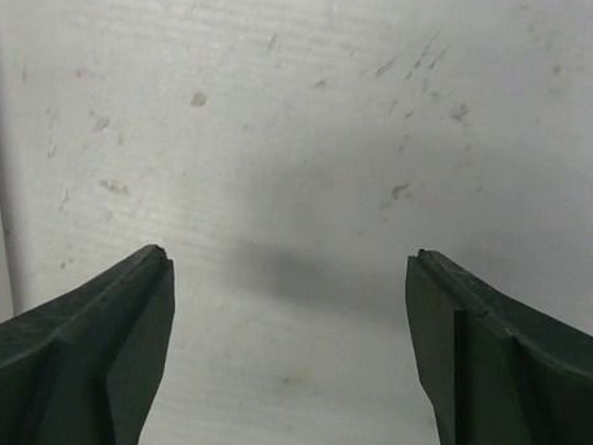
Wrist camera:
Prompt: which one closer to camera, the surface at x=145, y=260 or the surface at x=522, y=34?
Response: The surface at x=145, y=260

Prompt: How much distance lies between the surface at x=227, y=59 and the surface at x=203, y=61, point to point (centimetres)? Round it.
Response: About 1 centimeter

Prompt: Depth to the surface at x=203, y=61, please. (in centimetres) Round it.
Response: About 19 centimeters

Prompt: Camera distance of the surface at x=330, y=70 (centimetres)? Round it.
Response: About 19 centimeters

